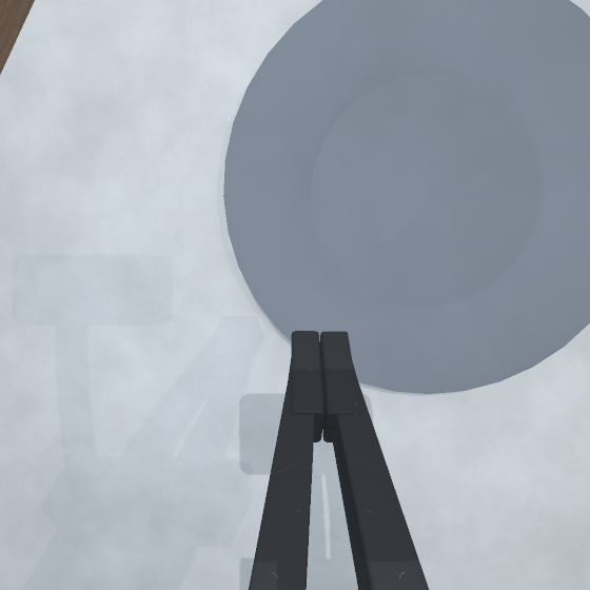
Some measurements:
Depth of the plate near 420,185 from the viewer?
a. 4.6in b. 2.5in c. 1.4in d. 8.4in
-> d.
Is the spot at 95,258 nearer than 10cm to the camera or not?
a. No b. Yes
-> a.
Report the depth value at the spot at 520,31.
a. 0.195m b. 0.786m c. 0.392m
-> a.
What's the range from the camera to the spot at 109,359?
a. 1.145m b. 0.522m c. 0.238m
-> c.
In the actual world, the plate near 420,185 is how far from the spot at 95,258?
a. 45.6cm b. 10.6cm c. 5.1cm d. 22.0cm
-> d.
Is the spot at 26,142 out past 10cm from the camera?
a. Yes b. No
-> a.
